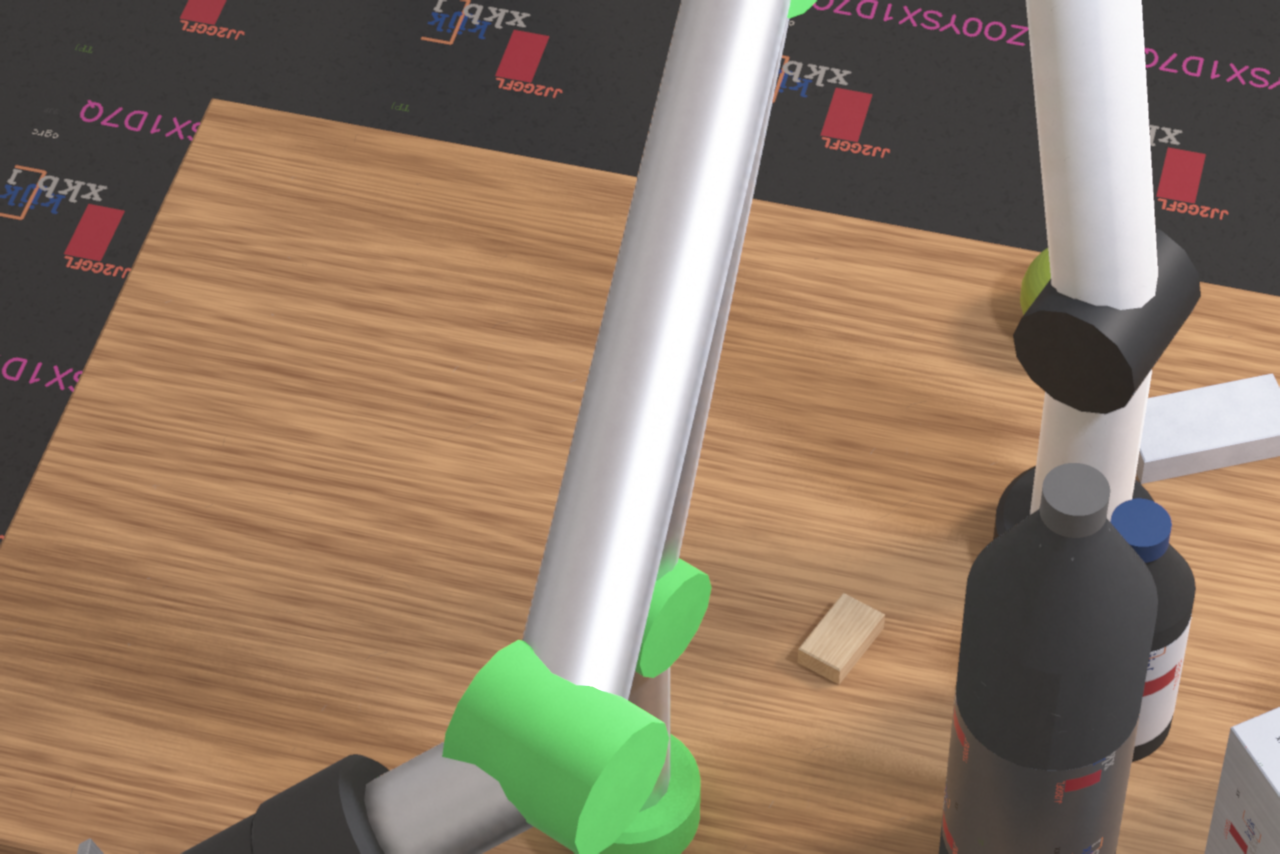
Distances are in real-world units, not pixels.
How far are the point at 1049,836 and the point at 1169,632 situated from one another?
0.434 feet

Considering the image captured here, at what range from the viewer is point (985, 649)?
1.644 metres

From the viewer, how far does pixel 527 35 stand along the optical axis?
3.369m

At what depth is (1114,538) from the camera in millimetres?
1618

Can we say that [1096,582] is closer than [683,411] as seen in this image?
No

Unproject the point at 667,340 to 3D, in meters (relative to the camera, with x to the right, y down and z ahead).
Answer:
(0.010, -0.033, 1.371)

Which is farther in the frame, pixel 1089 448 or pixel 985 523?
pixel 985 523

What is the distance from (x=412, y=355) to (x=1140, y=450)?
1.362 ft

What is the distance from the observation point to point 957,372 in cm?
204.6

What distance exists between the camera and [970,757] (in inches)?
67.47

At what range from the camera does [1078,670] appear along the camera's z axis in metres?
1.626

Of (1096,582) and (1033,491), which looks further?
(1033,491)

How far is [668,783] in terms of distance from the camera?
1825 millimetres

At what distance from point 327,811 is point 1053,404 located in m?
0.641

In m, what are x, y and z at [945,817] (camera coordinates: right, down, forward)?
(0.151, 0.193, 1.785)

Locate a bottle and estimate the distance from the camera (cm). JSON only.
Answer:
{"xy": [1049, 680], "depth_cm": 163.2}

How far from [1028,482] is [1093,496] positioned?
35.9cm

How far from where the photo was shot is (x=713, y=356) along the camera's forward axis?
160.7cm
